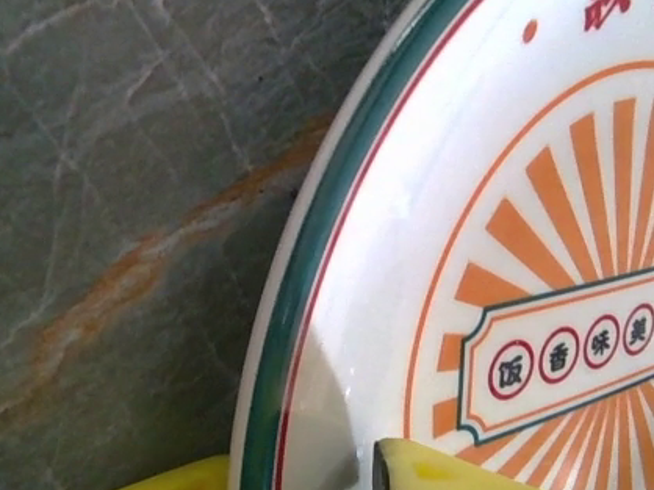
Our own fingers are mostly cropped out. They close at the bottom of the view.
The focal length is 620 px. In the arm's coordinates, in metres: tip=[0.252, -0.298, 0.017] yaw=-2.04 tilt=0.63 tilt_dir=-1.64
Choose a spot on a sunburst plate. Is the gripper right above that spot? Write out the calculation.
Sunburst plate: pixel (568, 338)
Spot straight below the gripper: (319, 473)
Error right in the picture ≈ 0.057 m
Error up in the picture ≈ 0.010 m
Picture right, in the arm's axes = (cos(yaw), sin(yaw)) = (cos(-2.04), sin(-2.04)) = (-0.452, -0.892)
Picture up, in the arm's axes = (-sin(yaw), cos(yaw)) = (0.892, -0.452)
Move = error right * picture right + error up * picture up = 0.057 * (-0.452, -0.892) + 0.010 * (0.892, -0.452) = (-0.017, -0.055) m
Goal = tip + move = (0.252, -0.298) + (-0.017, -0.055) = (0.235, -0.353) m
Length of the move = sqrt((-0.017)^2 + (-0.055)^2) = 0.058 m
Lined up (within 0.02 m)? 0.058 >= 0.02, so no
